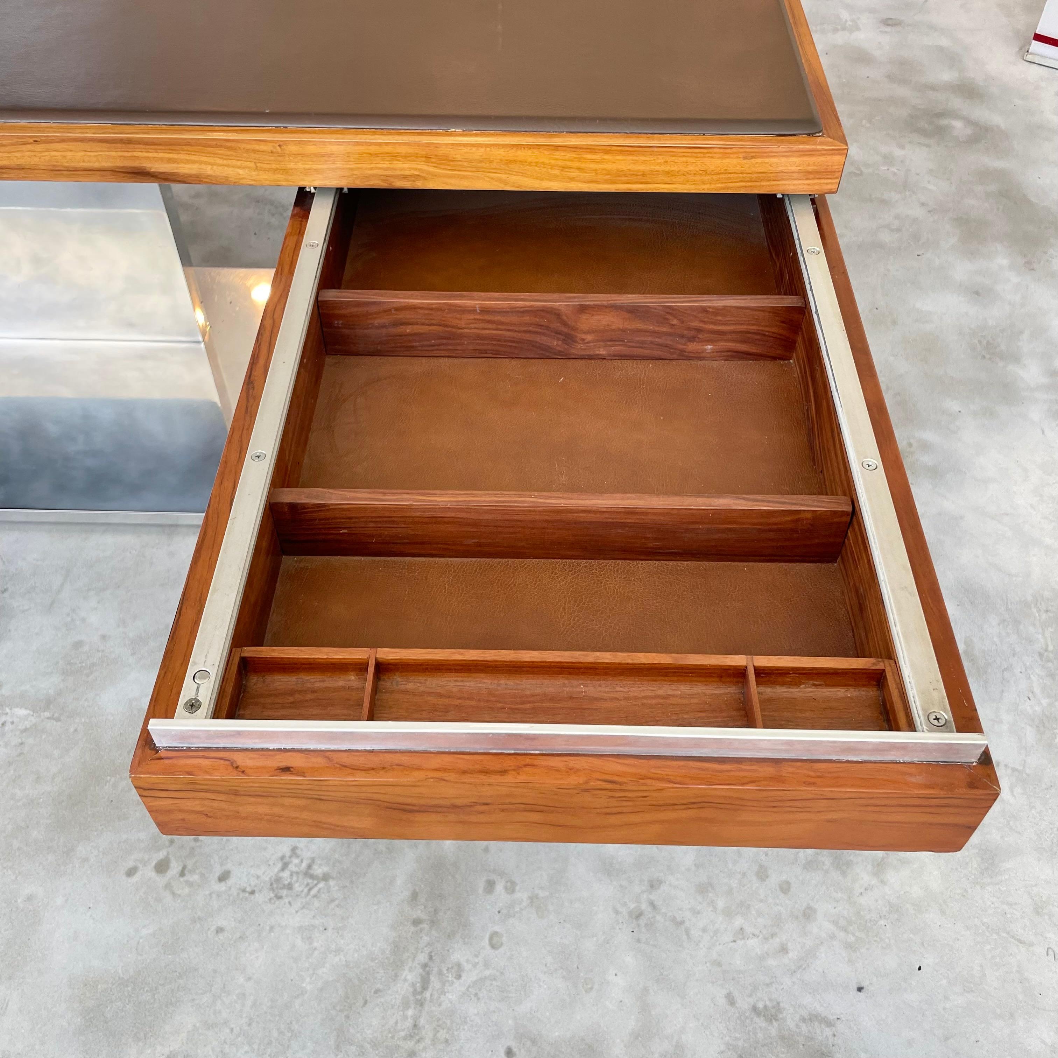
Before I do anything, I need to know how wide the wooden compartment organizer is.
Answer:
The breadth of the wooden compartment organizer is about 420 millimetres.
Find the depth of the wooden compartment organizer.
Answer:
Seen from the camera, the wooden compartment organizer lies at a depth of 951 millimetres.
